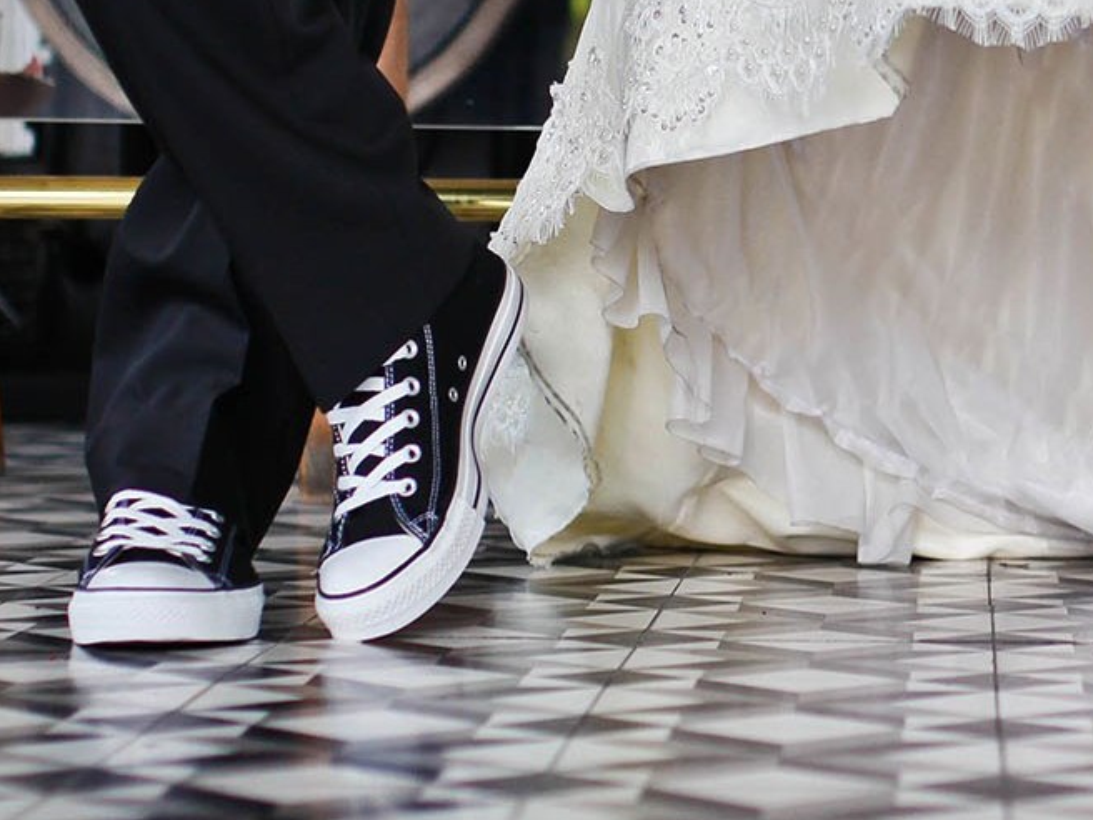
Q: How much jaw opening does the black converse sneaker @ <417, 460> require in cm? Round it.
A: 9
